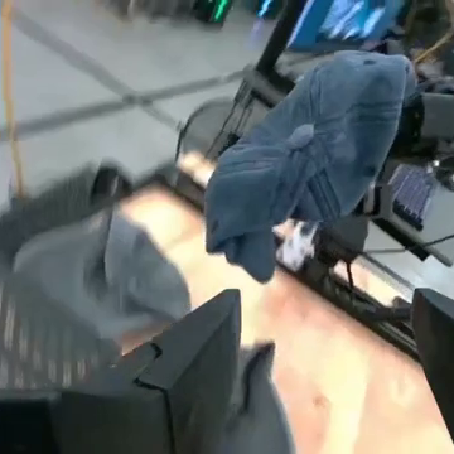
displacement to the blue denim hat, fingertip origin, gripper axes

4 mm to the left, 1 mm up, 164 mm forward.

